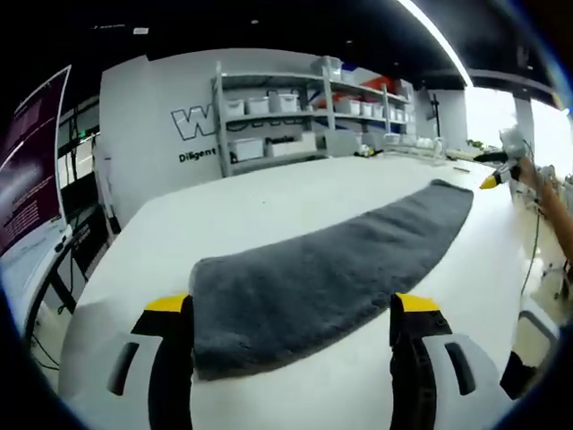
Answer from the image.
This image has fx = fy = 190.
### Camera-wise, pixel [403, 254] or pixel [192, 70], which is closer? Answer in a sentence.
Pixel [403, 254] is nearer.

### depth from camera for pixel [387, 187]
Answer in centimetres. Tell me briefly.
54.1 cm or so.

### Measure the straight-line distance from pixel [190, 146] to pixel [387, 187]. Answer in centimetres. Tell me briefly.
Looks like 249.7 cm.

